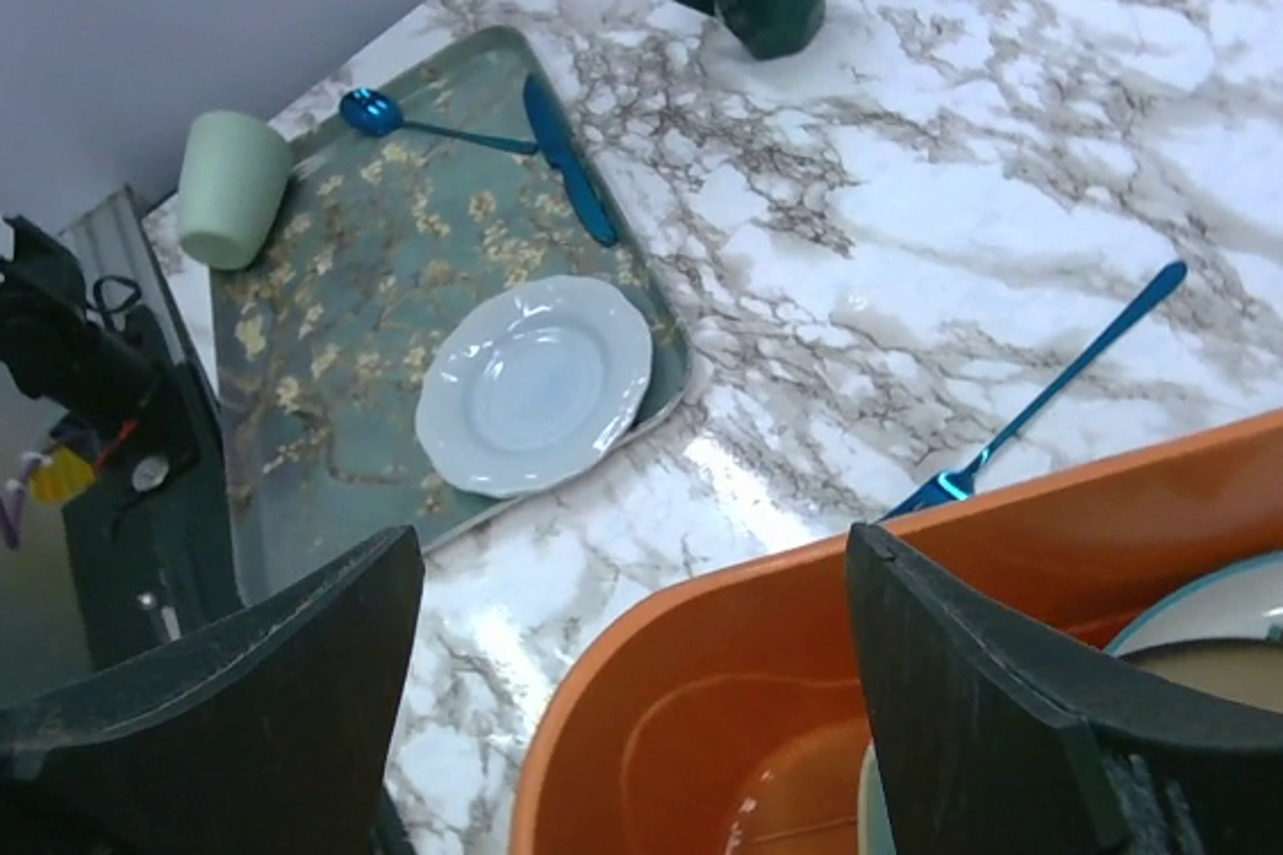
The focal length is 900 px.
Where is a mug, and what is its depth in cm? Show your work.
Location: (237, 155)
Edge pixels: (203, 261), (251, 117)
Apparent size = sqrt((251 - 203)^2 + (261 - 117)^2) = 152 px
True size ≈ 12.4 cm
Distance = focal length * true size / apparent size = 900 * 12.4 / 152 = 73.4 cm
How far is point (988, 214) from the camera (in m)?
0.502
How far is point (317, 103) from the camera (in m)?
0.809
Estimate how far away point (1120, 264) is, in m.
0.459
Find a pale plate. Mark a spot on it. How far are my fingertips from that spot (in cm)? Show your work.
Where the fingertips would meet: pixel (629, 550), depth ≈ 14.9 cm
Pale plate: pixel (535, 383), depth ≈ 53.2 cm
Ahead = object depth - fingertip depth = 53.2 - 14.9 = 38.3 cm
Right of the fingertips ≈ -7.1 cm
Down from the fingertips ≈ -4.9 cm
Distance = sqrt(ahead^2 + right^2 + down^2) = sqrt(38.3^2 + (-7.1)^2 + (-4.9)^2) = 39.3 cm
